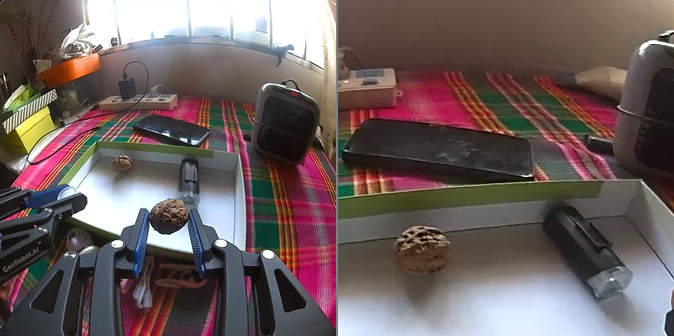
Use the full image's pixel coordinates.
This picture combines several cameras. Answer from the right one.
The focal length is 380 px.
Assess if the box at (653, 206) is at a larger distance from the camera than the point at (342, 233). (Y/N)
Y
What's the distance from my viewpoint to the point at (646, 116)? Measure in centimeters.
33.0 cm
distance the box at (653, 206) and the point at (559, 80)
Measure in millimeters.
360 mm
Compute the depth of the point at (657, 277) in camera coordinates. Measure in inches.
9.4 in
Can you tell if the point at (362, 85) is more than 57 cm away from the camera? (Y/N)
N
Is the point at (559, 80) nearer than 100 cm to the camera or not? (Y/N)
Y
